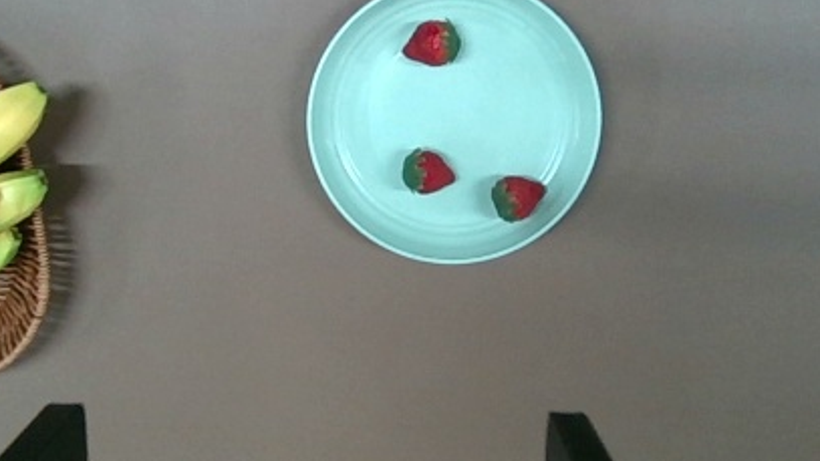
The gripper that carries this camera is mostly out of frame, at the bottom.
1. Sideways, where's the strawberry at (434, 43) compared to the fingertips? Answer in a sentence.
The side offset from the fingertips to the strawberry at (434, 43) works out to 0.05 metres to the right.
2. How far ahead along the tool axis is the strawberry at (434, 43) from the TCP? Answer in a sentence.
Counting only the direction the gripper points, the strawberry at (434, 43) is ahead of the jaw tips by 0.36 metres.
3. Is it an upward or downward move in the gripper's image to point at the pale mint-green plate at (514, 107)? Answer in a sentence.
For the jaws to point directly at the pale mint-green plate, the camera frame direction is up.
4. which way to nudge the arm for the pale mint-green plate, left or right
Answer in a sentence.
The lateral correction needed for the pale mint-green plate is to the right.
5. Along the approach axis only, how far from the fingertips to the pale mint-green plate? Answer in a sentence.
In the pointing direction, the distance still to close between the jaws and the pale mint-green plate is 0.39 metres.
